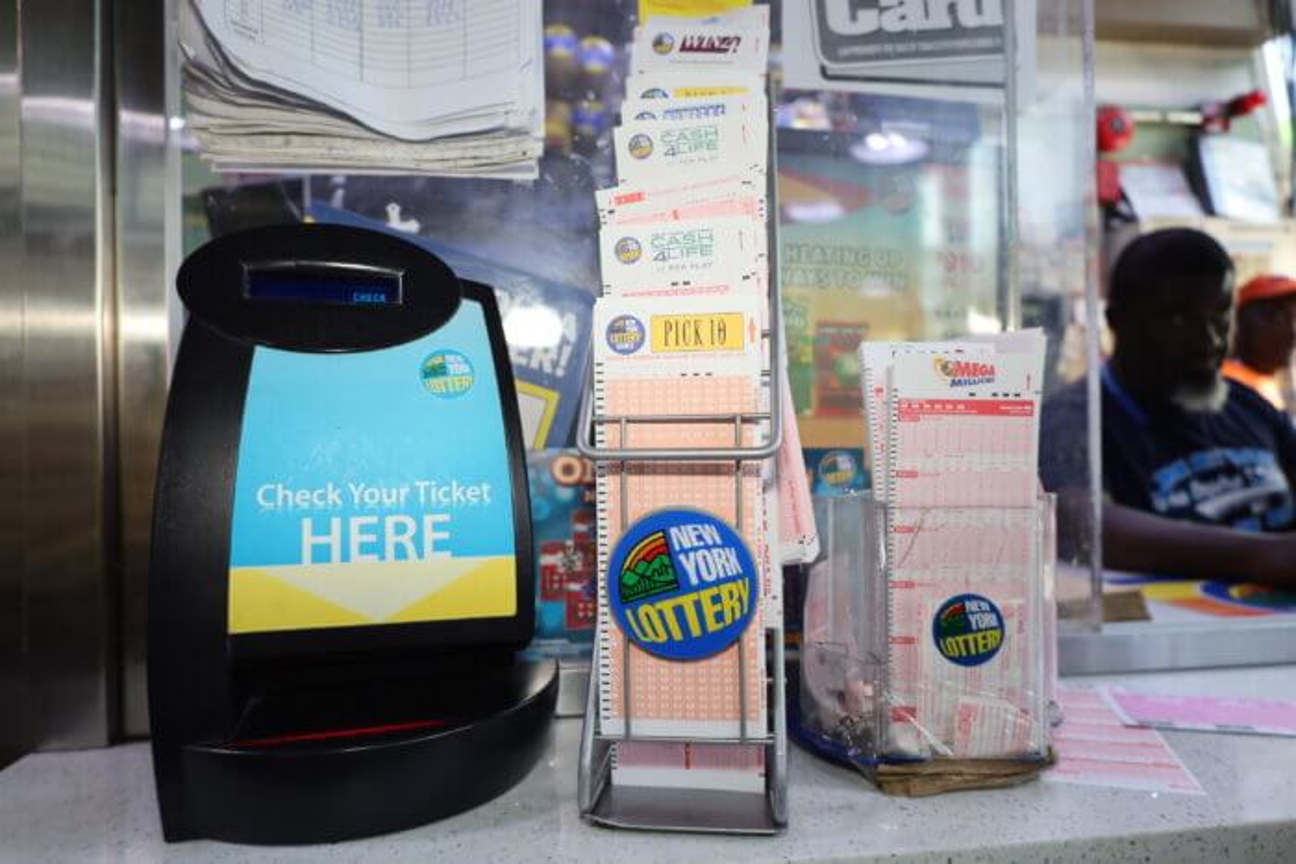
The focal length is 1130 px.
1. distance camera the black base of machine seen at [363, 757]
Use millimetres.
I'd say 502 mm.
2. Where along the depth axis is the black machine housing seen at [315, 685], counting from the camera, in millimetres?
The depth is 566 mm.
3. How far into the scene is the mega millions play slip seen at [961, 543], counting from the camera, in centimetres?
That's 56.4 cm.
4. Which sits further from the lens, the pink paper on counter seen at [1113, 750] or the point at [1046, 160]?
My answer is the point at [1046, 160].
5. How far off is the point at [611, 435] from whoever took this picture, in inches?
21.4 in, roughly.
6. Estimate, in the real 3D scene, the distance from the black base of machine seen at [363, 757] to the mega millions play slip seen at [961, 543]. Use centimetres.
Roughly 30.4 cm.
